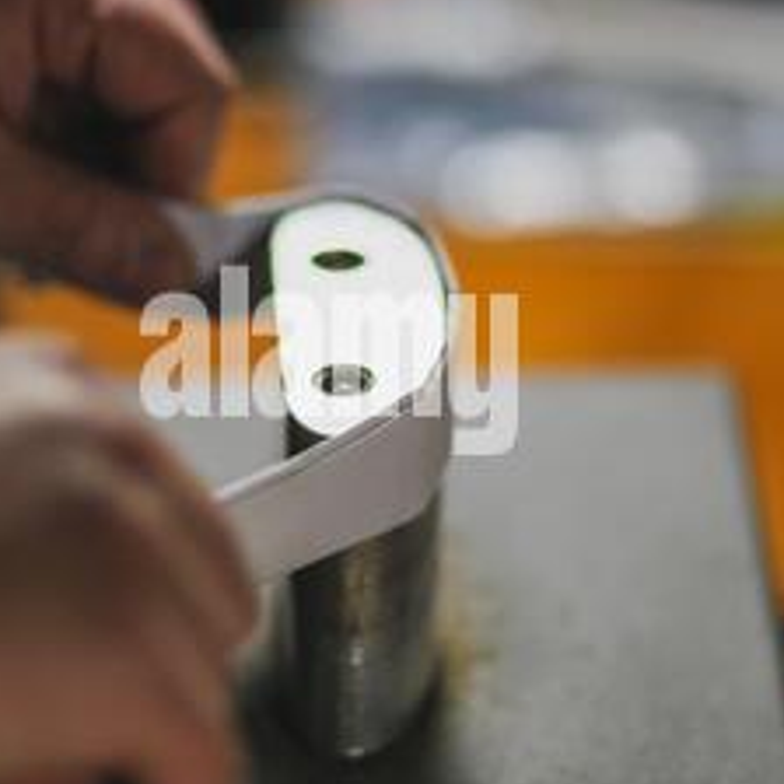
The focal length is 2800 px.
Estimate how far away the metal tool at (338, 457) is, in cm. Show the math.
Edges: (302, 195), (387, 748)
Physical size across the view ≈ 13.1 cm
Size in pixels = √((387 - 302)² + (748 - 195)²) = 559 px
Distance = focal length × physical size / size in pixels = 2800 × 13.1 / 559 = 65.6 cm
